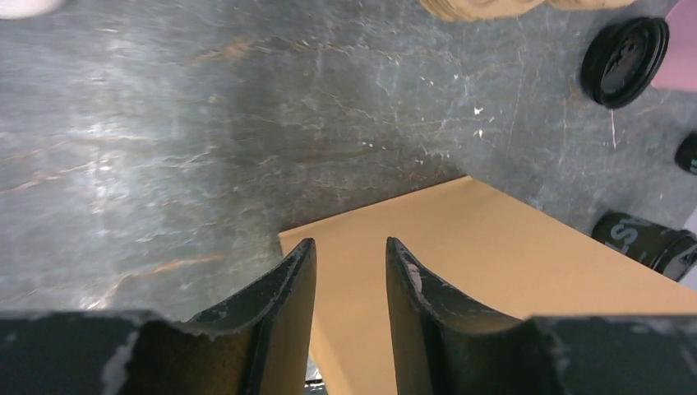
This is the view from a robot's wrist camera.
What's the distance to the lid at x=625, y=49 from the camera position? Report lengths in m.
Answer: 0.367
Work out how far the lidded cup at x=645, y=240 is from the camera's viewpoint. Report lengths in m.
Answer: 0.467
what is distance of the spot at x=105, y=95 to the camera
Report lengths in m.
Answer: 0.226
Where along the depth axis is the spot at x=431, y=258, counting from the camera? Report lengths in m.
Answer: 0.269
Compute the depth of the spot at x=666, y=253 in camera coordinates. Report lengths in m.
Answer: 0.443
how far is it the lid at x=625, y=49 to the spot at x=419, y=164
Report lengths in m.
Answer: 0.250
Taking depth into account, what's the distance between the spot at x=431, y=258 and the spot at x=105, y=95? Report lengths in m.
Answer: 0.248
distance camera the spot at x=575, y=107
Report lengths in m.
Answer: 0.406
